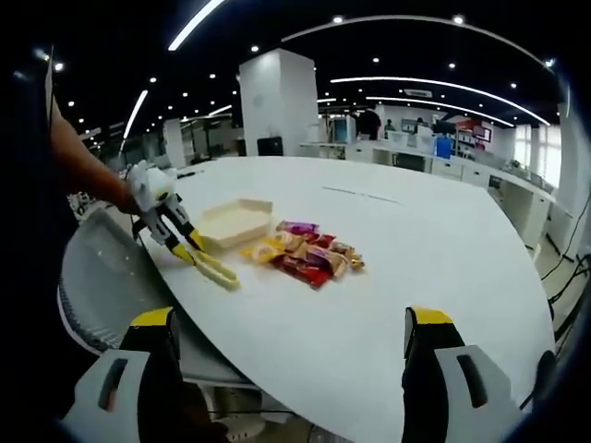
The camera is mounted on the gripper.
Between the surface at (303,89) and the white table at pixel (416,268), what's closest to the camera?
(1) the surface at (303,89) (2) the white table at pixel (416,268)
Answer:
(2)
is the camera less than 68 centimeters away from the surface at (276,248)
(1) No (2) Yes
Answer:
(2)
Find the depth of the surface at (146,265).
(1) 70 centimeters (2) 17 centimeters (3) 34 centimeters
Answer:
(3)
Can you tell how far the surface at (336,277) is from the camera?
(1) 19 centimeters (2) 29 centimeters
Answer:
(2)
I'd like to know how much farther the surface at (313,161) is than the surface at (449,260) from where the camera is.
(1) 165 centimeters (2) 283 centimeters (3) 97 centimeters
Answer:
(3)
In this picture, how far from the camera is the surface at (422,94)?
(1) 208 centimeters (2) 402 centimeters
Answer:
(2)
